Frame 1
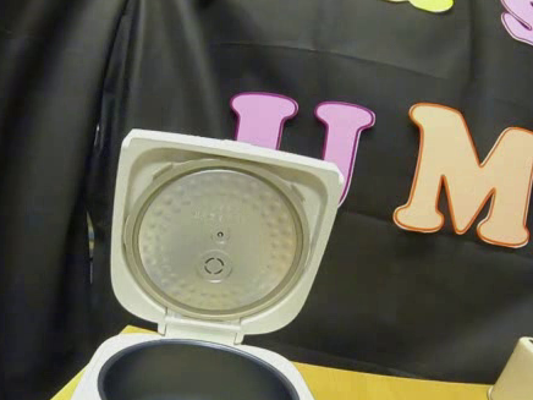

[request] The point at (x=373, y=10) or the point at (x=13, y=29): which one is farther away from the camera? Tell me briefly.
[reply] Looks like the point at (x=373, y=10).
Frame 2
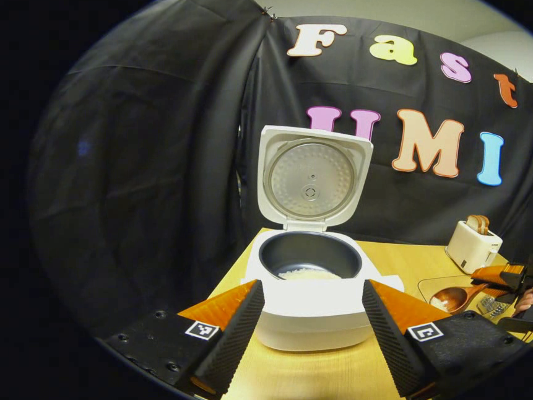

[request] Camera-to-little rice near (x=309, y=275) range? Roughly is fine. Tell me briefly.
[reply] Somewhere near 16 inches.
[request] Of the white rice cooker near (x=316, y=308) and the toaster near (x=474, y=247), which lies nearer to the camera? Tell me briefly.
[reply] Going with the white rice cooker.
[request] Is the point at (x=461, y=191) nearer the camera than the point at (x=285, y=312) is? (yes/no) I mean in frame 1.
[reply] No
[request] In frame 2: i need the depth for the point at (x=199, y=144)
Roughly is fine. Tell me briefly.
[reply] I'd estimate 27 inches.
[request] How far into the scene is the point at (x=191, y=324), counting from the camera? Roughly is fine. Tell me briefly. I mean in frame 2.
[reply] 3 inches or so.
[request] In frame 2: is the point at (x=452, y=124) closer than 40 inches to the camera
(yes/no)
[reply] Yes
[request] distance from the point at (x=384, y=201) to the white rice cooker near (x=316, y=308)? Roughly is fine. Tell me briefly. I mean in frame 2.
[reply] ~27 inches
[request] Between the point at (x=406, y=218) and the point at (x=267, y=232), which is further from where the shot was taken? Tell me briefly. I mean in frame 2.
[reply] My answer is the point at (x=406, y=218).
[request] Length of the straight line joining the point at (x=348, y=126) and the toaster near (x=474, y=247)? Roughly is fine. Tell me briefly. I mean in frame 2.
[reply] I'd say 28 inches.
